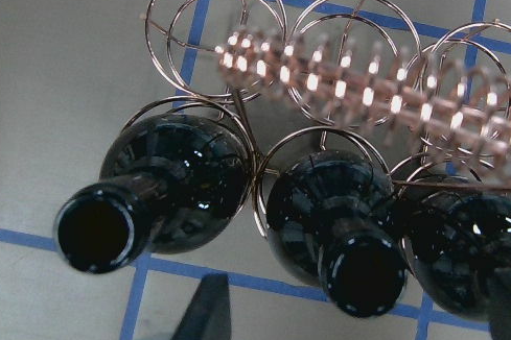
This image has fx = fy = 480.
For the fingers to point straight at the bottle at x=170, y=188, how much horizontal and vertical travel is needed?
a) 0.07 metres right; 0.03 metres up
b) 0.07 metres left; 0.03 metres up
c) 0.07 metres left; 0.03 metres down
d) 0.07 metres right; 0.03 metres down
b

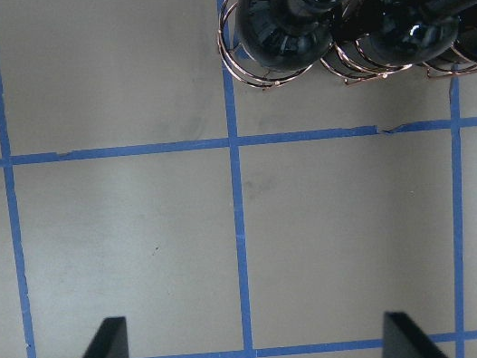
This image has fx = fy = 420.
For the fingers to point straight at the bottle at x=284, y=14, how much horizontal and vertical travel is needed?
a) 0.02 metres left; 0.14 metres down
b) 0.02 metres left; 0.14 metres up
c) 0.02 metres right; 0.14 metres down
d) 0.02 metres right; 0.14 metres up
d

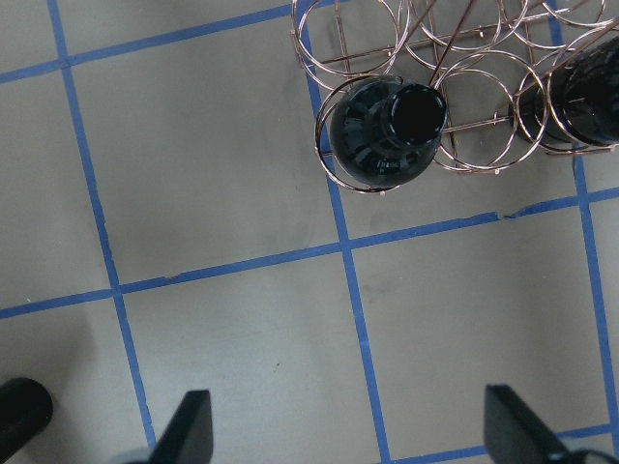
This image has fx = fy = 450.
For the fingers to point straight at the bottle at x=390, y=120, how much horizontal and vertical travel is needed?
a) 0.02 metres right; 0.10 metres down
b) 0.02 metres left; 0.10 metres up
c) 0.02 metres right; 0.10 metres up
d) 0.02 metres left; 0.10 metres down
c

